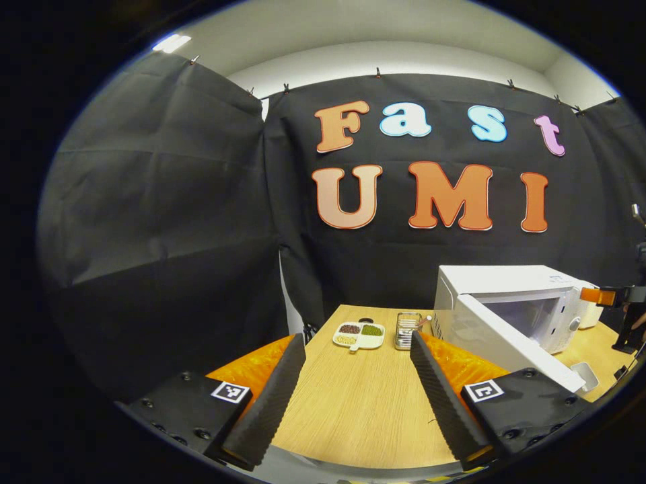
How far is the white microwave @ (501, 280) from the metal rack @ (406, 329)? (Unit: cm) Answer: Just about 32.8 cm.
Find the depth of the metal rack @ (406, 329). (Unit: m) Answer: Its depth is about 0.570 m.
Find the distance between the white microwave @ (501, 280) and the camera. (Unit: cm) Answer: 38.3 cm or so.
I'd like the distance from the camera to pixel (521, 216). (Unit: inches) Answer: Looks like 24.6 in.
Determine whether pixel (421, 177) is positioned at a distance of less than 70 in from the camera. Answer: yes
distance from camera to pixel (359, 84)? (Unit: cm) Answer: 85.9 cm or so.
